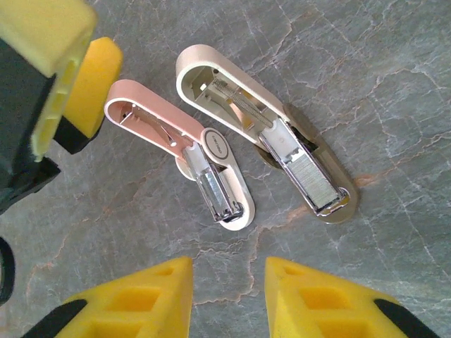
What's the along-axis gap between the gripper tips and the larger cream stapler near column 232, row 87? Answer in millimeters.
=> about 59 mm
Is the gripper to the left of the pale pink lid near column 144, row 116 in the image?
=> no
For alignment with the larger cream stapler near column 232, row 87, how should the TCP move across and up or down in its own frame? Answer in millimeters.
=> right by 2 mm, up by 50 mm
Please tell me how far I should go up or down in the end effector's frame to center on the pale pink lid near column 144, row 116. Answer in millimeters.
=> up by 29 mm
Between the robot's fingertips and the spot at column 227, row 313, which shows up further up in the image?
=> the robot's fingertips
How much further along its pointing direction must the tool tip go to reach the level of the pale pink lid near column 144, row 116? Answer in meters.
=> about 0.087 m
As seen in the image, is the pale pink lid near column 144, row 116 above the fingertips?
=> yes
